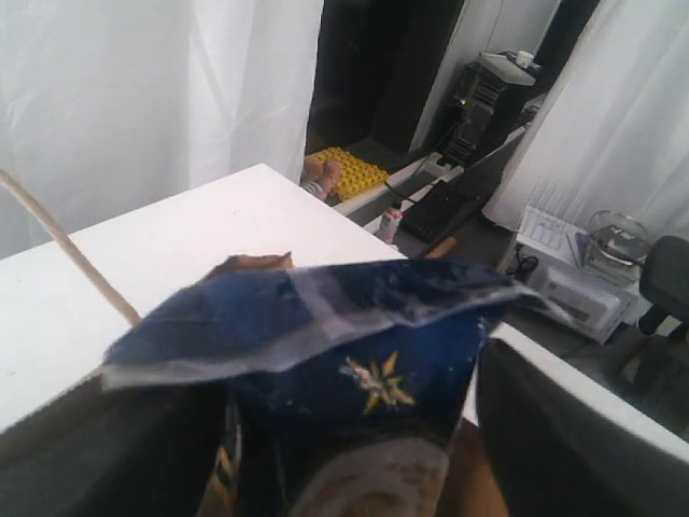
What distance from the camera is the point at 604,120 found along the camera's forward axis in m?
1.83

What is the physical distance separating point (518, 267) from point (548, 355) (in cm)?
127.4

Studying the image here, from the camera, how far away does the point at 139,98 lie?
25.38 inches

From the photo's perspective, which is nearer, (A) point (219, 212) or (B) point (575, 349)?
(A) point (219, 212)

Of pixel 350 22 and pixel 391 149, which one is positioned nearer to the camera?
pixel 350 22

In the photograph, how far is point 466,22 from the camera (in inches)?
81.38

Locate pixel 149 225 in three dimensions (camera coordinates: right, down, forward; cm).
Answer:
(-23.4, -1.1, 64.0)

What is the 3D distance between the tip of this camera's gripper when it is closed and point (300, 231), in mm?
588

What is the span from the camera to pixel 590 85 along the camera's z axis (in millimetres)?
1819

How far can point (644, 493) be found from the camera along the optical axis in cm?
6.2

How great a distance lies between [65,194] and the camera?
2.099ft

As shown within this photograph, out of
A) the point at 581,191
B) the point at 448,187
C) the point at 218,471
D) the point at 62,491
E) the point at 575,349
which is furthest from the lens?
the point at 448,187

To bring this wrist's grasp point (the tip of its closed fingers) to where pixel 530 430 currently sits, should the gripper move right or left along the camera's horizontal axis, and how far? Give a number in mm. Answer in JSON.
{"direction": "right", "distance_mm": 30}

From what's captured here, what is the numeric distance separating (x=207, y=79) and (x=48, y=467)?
69.3 cm

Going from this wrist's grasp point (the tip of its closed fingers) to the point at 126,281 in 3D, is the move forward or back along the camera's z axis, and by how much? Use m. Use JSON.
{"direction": "forward", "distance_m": 0.437}

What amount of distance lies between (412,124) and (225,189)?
1643 millimetres

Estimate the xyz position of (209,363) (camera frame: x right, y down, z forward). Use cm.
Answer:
(-2.2, 2.1, 8.6)

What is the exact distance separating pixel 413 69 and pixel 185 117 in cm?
162.1

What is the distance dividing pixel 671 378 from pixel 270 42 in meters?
0.88

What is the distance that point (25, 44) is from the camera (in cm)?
51.5

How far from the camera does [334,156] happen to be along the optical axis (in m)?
2.16

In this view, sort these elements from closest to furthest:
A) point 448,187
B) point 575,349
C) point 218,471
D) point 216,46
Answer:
point 218,471, point 216,46, point 575,349, point 448,187

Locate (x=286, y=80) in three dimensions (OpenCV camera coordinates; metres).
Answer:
(-0.086, -0.236, 0.811)

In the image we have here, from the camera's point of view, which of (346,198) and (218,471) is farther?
(346,198)

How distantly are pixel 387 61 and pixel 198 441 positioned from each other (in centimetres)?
222.5

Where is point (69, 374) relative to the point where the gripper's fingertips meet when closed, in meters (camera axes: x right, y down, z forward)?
(-0.238, 0.088, 0.342)

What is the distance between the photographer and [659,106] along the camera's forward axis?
5.652 ft
